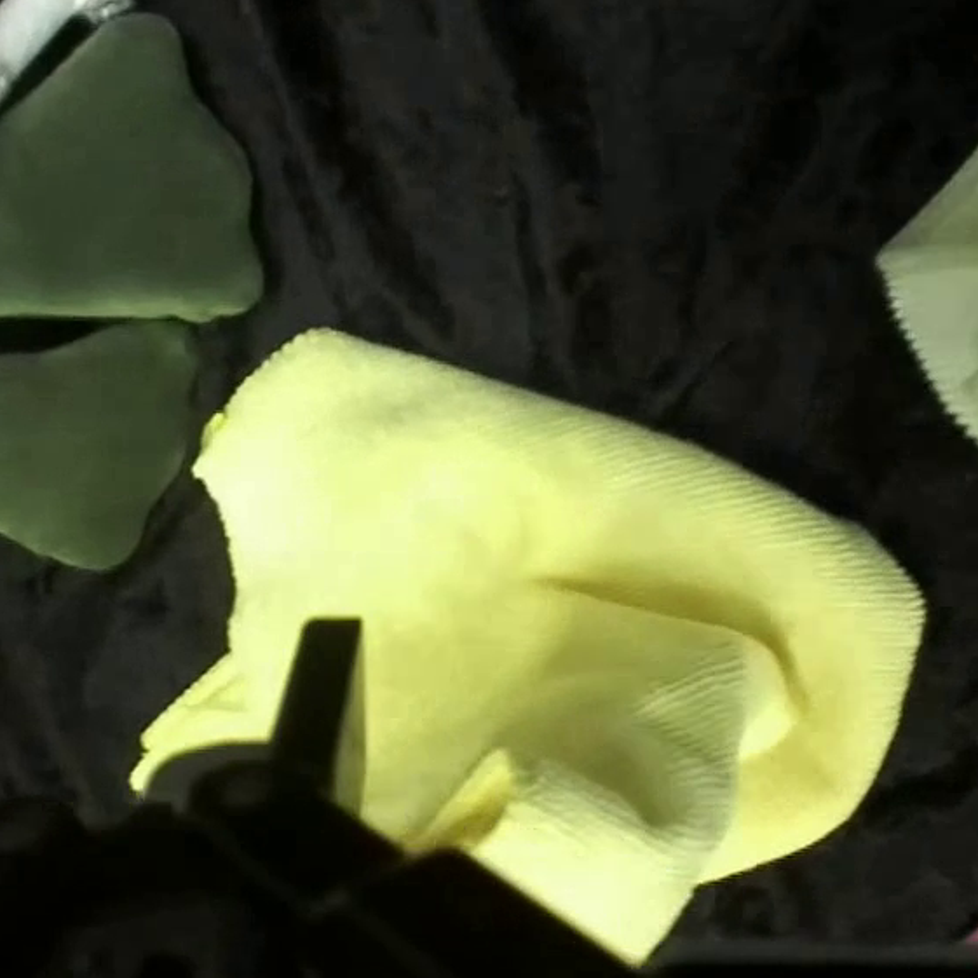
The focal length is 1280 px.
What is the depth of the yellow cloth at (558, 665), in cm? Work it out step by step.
Real size ≈ 15.4 cm
Opposite edges: (230, 551), (872, 776)
Size in the image = √((872 − 230)² + (776 − 551)²) = 680 px
Depth = focal length × real size ÷ size in the image = 1280 × 15.4 ÷ 680 = 29.0 cm
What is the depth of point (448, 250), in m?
0.285
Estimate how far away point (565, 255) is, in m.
0.280
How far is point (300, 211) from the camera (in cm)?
28.8
